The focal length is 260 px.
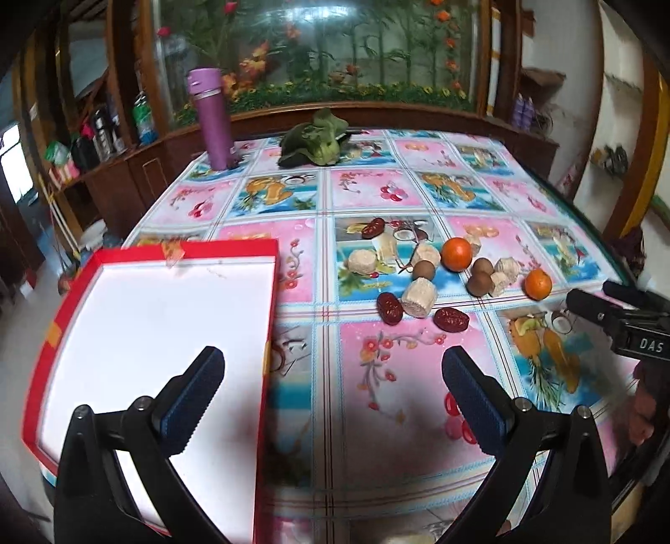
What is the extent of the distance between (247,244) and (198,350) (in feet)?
0.349

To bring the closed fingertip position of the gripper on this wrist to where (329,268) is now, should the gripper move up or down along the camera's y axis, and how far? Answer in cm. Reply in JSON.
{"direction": "up", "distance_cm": 4.1}

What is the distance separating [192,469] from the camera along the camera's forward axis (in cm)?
11.0

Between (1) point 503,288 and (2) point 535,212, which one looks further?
(2) point 535,212

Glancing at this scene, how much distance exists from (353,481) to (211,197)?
0.399 meters

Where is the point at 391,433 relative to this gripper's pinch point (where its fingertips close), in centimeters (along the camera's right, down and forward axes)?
(3.7, 6.4, 0.5)

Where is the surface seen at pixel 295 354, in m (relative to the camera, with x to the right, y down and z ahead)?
(-0.026, 0.057, 0.179)

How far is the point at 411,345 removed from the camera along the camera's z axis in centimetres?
18.0

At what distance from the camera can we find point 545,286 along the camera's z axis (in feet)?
0.607

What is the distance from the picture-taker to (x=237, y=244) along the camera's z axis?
0.230m

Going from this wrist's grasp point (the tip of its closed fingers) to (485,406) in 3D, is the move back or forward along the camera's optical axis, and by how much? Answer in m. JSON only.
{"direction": "back", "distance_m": 0.067}

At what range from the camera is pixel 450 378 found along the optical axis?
9.4 cm

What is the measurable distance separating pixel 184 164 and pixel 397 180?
4.105ft

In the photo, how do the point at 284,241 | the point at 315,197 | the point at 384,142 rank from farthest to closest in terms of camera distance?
the point at 384,142, the point at 315,197, the point at 284,241

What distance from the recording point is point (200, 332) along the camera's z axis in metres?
0.185

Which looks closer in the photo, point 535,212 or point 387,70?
point 535,212

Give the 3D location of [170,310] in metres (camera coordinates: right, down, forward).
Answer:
(-0.146, 0.031, 0.198)

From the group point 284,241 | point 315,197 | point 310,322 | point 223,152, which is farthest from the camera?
point 223,152

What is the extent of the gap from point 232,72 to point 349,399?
134.3 centimetres

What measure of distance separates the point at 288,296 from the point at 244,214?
0.157m

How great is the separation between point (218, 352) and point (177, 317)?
129mm

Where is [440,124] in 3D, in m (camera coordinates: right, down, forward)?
(0.553, -0.775, 1.064)

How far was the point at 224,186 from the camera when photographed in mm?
380

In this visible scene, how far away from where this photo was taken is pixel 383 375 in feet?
0.541

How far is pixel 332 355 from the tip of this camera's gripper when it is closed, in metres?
0.052

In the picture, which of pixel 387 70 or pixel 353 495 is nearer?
pixel 353 495

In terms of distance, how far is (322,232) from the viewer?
278 millimetres
